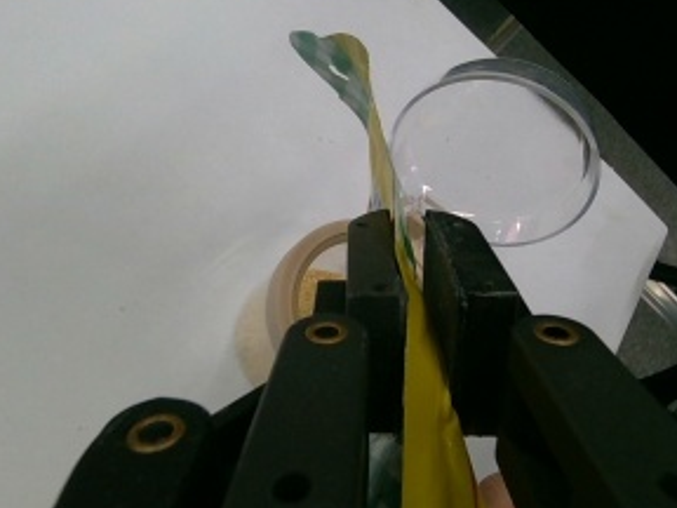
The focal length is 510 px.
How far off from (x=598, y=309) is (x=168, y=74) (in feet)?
1.152

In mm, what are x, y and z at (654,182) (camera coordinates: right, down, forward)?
(939, -213, 1470)

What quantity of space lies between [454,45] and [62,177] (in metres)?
0.310

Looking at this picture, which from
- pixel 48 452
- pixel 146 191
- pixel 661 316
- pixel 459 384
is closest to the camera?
pixel 459 384

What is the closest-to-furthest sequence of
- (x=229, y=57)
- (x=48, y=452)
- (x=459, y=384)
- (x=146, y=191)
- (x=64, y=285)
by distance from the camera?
(x=459, y=384)
(x=48, y=452)
(x=64, y=285)
(x=146, y=191)
(x=229, y=57)

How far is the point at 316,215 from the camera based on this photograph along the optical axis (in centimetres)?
32.6

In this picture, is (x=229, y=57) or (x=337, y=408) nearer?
(x=337, y=408)

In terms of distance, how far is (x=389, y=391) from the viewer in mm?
83

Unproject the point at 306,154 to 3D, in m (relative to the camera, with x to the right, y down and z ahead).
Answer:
(-0.021, -0.066, 0.336)

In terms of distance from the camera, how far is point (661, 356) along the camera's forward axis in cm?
140.7

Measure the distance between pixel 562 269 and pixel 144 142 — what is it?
0.308m

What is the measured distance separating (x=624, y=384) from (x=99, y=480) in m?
0.061

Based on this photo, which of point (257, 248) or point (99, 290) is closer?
point (99, 290)

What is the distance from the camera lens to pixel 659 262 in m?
1.326

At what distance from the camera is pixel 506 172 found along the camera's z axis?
0.202 metres

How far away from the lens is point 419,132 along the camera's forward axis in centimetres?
19.9

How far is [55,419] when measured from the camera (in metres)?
0.246

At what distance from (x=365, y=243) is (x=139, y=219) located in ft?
0.714

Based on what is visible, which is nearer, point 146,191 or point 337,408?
point 337,408

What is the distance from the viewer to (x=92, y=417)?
0.251 metres

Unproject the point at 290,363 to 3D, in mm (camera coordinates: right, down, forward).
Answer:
(-6, 15, 69)

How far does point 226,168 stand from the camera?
1.028 feet

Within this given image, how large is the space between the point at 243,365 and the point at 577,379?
24.0 cm
